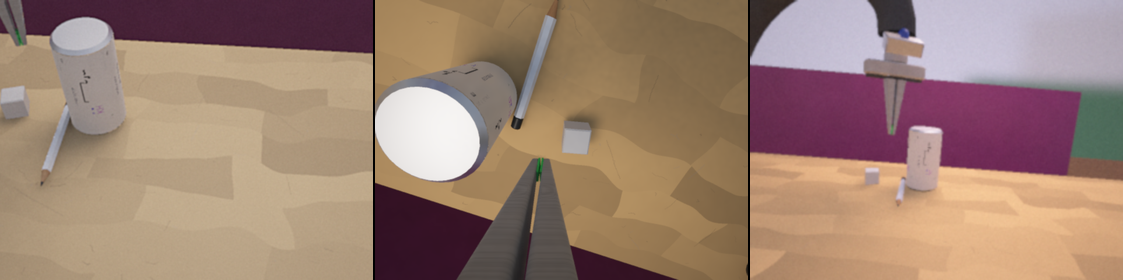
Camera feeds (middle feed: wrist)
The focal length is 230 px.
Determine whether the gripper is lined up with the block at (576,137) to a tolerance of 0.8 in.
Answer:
no
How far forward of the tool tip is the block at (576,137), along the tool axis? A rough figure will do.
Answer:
about 8 cm
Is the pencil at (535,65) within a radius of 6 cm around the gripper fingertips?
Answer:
no
